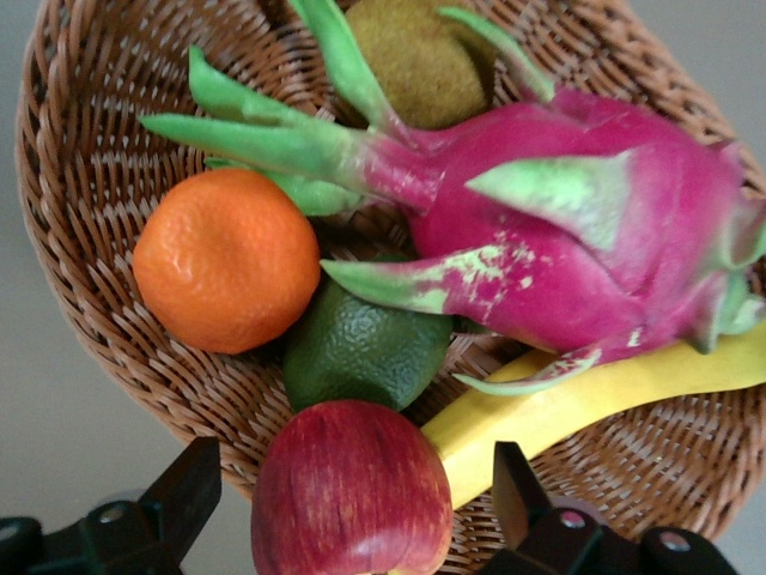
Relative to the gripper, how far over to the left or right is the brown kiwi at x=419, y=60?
2.3 cm to the right.
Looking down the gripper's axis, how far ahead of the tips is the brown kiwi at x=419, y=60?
About 2.3 cm.
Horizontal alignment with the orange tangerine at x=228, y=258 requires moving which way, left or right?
Left.
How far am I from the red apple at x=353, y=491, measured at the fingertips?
About 2.2 cm.
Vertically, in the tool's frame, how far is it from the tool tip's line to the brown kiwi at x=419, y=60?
14.8 cm up.
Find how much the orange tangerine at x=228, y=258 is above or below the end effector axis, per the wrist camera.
7.4 cm up.
